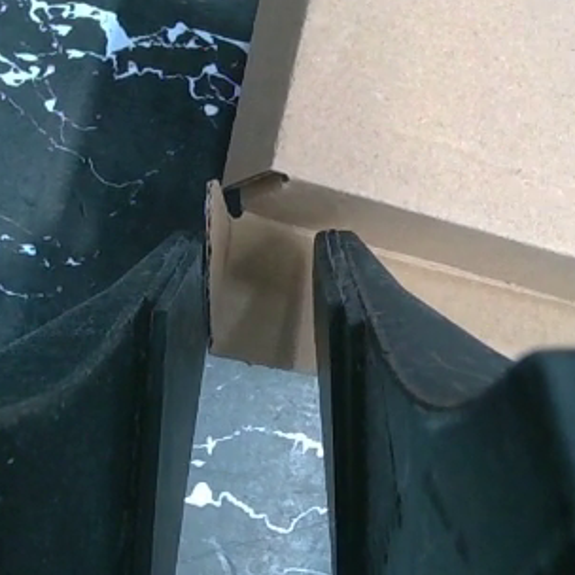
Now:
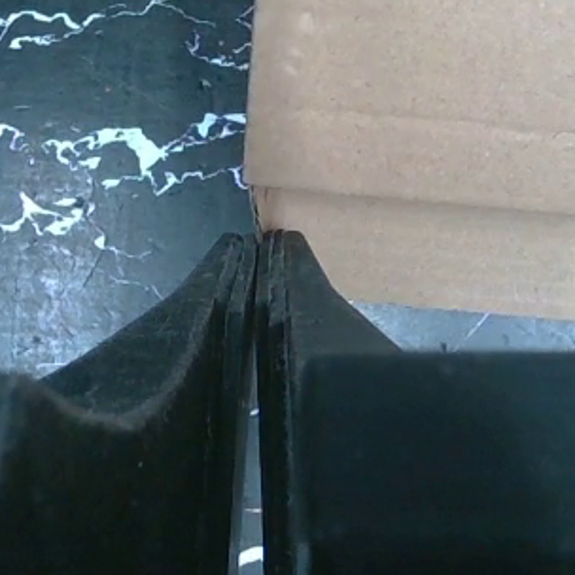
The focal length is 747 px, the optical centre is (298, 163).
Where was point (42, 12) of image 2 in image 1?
out of view
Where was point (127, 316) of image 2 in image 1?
[56, 180]
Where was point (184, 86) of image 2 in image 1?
out of view
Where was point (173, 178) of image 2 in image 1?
[134, 68]
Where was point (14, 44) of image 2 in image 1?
out of view
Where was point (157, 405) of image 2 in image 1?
on the gripper
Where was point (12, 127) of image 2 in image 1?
out of view
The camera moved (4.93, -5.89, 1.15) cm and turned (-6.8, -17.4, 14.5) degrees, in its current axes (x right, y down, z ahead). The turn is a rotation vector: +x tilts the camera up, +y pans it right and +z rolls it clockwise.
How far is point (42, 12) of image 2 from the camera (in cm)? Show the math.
Match in image 1: out of view, so can't triangulate
Estimated depth ≈ 23.1 cm
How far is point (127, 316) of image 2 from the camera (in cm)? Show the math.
Match in image 1: (56, 180)
Lens distortion: small
Without the rotation = (56, 180) rotated by (6.8, 17.4, -14.5) degrees = (289, 122)
Shift in y = 122 - 316 = -194 px
Pixels from centre = 122 - 163 = -41 px
Depth = (focal length * move down - pixels from centre * move ahead) / shift = (747 * (-5.89) - (-41) * 1.15) / (-194) = (-4399.83 - (-47.15)) / (-194) = -4352.68 / (-194) = 22.4 cm
